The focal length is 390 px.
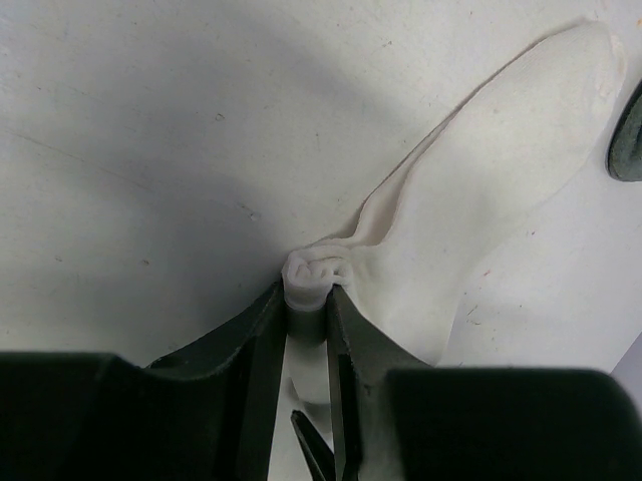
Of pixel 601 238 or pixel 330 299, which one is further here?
pixel 601 238

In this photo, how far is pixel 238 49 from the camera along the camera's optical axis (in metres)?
0.10

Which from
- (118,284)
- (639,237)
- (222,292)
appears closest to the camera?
(118,284)

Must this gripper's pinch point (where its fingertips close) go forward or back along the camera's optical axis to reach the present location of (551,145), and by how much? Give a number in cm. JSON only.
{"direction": "forward", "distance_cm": 3.7}

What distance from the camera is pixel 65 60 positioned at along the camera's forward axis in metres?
0.09

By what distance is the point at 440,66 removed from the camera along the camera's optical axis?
0.14 meters

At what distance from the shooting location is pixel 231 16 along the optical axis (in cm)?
10.0

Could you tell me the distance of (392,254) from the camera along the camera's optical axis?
0.534 ft

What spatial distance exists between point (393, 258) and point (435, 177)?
3.8 cm

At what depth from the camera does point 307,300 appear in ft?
0.46

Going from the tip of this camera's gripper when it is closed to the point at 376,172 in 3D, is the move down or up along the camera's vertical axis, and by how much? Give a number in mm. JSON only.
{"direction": "up", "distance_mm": 45}

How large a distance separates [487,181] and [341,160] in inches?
3.15

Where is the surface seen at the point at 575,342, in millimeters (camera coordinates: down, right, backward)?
(102, 263, -399)

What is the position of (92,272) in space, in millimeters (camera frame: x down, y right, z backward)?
(8, -64, -111)

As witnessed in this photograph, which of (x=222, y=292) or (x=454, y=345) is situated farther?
(x=454, y=345)

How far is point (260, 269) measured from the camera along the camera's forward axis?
0.466 ft

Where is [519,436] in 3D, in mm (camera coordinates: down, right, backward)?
(15, 16, -31)

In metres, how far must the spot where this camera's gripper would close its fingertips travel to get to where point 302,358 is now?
0.03

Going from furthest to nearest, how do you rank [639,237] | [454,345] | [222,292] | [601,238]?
[639,237], [601,238], [454,345], [222,292]

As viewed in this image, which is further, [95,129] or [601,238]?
[601,238]

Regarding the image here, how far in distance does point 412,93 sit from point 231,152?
0.07m

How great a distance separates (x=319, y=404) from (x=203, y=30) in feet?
0.53

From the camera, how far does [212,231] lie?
4.92 inches

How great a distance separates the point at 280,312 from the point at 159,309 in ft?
0.15

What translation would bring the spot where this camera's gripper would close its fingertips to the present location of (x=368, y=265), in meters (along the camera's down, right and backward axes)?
(-0.009, 0.026, -0.008)

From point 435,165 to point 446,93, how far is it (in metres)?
0.03

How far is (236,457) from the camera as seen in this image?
0.07 meters
